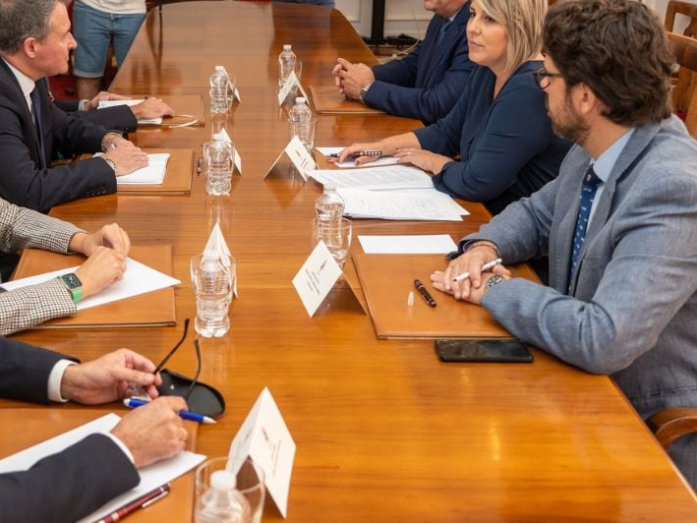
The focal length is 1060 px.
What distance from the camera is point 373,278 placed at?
2.19 meters

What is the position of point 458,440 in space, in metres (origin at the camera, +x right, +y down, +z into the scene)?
(0.16, 0.27, 1.60)

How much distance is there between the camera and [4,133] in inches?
108

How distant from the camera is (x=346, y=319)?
2.03 meters

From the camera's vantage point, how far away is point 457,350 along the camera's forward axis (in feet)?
6.18

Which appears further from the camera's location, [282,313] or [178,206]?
[178,206]

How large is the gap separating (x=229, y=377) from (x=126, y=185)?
3.94 ft

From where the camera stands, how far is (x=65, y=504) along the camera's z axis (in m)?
1.28

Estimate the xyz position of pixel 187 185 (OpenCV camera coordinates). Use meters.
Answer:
(-0.44, -0.21, 2.83)

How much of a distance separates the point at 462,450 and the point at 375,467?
0.14 metres

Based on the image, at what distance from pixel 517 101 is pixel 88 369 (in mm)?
1595

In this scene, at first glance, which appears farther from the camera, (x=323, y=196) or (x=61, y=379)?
(x=323, y=196)

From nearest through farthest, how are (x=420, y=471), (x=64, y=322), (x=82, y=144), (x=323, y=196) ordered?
(x=420, y=471) < (x=64, y=322) < (x=323, y=196) < (x=82, y=144)

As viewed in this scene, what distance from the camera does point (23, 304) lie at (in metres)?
1.90

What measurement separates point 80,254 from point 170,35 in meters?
3.34

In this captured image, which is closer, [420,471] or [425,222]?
[420,471]

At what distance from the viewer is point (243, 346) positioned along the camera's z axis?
1.88 meters

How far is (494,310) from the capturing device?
1.97 meters

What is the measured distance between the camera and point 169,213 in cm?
263

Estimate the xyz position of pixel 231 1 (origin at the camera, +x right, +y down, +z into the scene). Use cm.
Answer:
(-74, -165, 665)

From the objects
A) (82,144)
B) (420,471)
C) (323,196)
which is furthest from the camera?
(82,144)

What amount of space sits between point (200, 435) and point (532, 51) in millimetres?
1783

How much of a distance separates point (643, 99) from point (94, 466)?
1244mm
